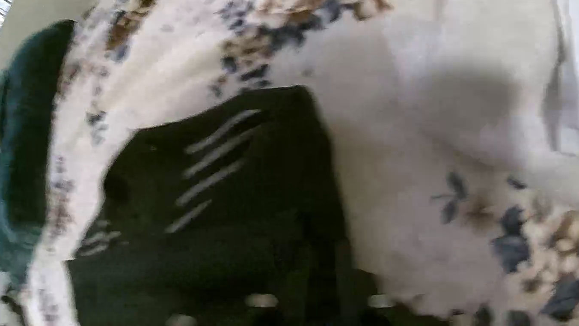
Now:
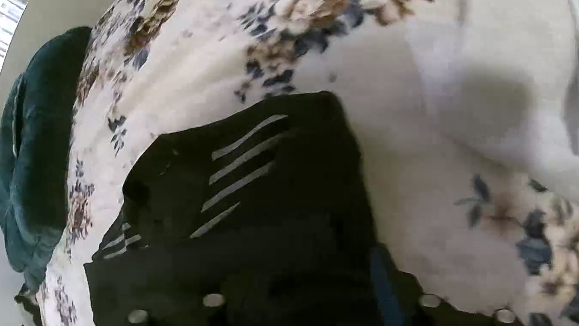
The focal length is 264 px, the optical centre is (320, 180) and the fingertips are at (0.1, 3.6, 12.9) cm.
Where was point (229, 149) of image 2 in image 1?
[203, 144]
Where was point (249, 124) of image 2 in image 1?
[223, 118]
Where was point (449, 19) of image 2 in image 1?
[427, 14]
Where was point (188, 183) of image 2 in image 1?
[163, 179]
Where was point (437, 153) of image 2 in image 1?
[412, 148]
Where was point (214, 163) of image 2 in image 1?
[189, 159]
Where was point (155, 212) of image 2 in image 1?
[133, 208]
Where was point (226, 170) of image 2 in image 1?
[200, 165]
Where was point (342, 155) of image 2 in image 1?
[313, 150]
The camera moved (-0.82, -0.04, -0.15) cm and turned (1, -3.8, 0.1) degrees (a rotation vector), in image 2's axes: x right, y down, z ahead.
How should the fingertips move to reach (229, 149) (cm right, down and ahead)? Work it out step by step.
Same point in image 1: (203, 144)
Lens distortion: small
With the camera's turn undone = (203, 144) rotated by (-1, 3.8, -0.1) degrees = (224, 150)
Shift in x = 224 - 229 = -5 px, too small to triangulate
Depth by eye ≈ 24.2 cm
Right of the camera ≈ -8.8 cm
Down from the camera ≈ -2.9 cm
Offset = (right, down, depth) - fingertips = (-8.8, -2.9, 24.2) - (0.1, 3.6, 12.9) = (-8.9, -6.5, 11.3) cm
Would the fingertips close on that exact spot? no
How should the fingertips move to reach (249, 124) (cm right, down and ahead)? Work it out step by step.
Same point in image 1: (223, 118)
Lens distortion: small
With the camera's turn undone = (223, 118) rotated by (-1, 3.8, -0.1) degrees = (243, 124)
Shift in x = 243 - 249 = -6 px, too small to triangulate
Depth by eye ≈ 23.4 cm
Right of the camera ≈ -6.5 cm
Down from the camera ≈ -5.2 cm
Offset = (right, down, depth) - fingertips = (-6.5, -5.2, 23.4) - (0.1, 3.6, 12.9) = (-6.6, -8.8, 10.5) cm
Would the fingertips close on that exact spot? no
